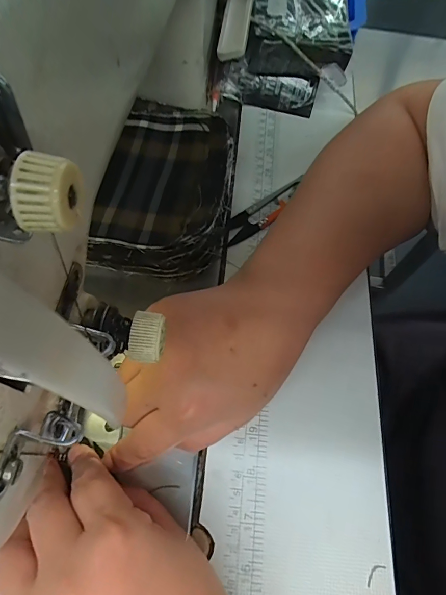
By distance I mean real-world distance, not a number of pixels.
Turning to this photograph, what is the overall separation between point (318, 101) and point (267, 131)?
0.192ft

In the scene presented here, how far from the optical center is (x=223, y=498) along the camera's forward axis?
238 mm

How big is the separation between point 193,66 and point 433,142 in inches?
7.40

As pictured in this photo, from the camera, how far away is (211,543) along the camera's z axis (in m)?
0.229

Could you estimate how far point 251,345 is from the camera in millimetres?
206

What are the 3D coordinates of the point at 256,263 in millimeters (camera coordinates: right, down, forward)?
(21, -22, 233)

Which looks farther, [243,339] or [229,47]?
[229,47]

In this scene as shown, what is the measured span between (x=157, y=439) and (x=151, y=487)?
0.176 feet

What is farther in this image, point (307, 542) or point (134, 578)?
point (307, 542)

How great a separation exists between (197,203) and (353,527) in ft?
0.755

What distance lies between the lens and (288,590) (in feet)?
0.723

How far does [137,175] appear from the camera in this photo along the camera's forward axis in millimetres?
273

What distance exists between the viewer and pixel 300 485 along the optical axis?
0.793 feet

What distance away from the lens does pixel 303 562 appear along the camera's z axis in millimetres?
227

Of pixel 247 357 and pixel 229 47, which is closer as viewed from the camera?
pixel 247 357

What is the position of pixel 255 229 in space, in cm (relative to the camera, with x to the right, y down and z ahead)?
(2.7, -5.7, 31.5)

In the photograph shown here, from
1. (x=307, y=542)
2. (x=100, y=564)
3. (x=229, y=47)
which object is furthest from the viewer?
(x=229, y=47)

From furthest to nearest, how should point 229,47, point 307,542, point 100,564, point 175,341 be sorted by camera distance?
point 229,47, point 307,542, point 175,341, point 100,564

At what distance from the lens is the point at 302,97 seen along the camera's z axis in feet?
1.164

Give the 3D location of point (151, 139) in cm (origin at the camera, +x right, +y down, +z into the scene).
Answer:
(-5.5, -12.1, 28.5)

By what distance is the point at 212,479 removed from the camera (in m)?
0.242

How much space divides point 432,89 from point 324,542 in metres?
0.326

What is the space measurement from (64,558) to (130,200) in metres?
0.205
